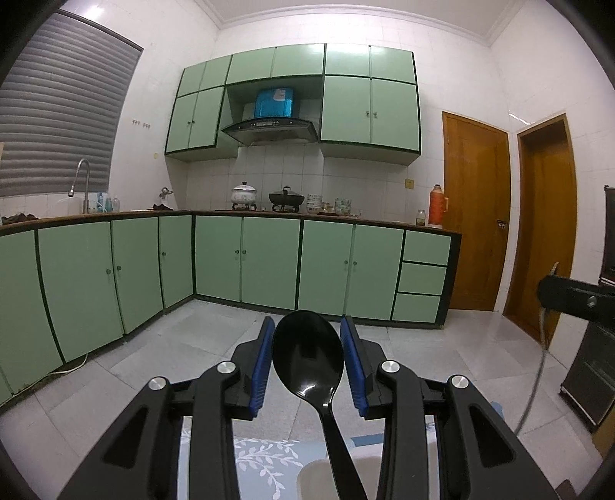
Measured from the camera, point <160, 281> is 1.47 m away.
The distance from the camera to point <157, 108> is 1.56 m.
The depth of point <250, 160> is 2.18 m.
The z-distance from the camera to point <246, 245> is 1.77 m.
The distance from the camera to point <358, 249> comes out to 1.63 m.
Of point <417, 109> and point <280, 97>, the one farther from the camera is point <280, 97>.
